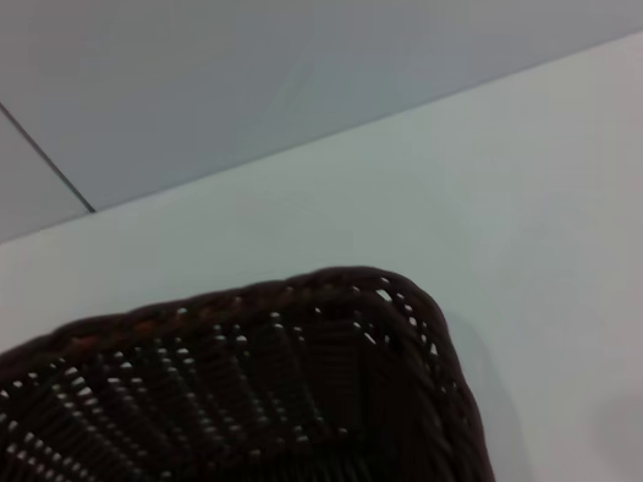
Q1. Would you say the point at 465,306 sits under 300 millimeters away from the camera? (Y/N)
A1. N.

Q2. distance from camera to the point at 533,22? Answer in a sentence.
A2. The camera is 458 millimeters from the point at 533,22.

Q3. How far does the point at 170,217 lie from the point of view of this shot? Tell me briefly.
A3. Depth: 501 millimeters.

Q4. What's the distance to the point at 278,115 from the camera position? Tell me briefly.
A4. Maybe 481 millimeters.

